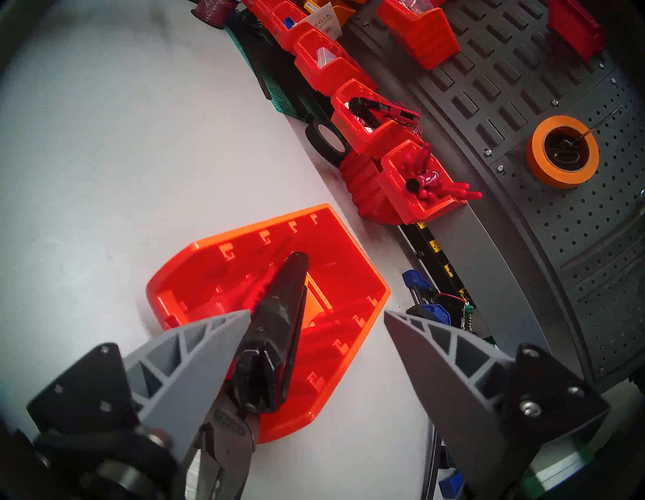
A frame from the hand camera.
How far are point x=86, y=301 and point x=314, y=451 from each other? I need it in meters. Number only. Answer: 0.192
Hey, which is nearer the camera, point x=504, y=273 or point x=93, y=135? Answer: point x=93, y=135
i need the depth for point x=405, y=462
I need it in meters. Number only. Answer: 0.221
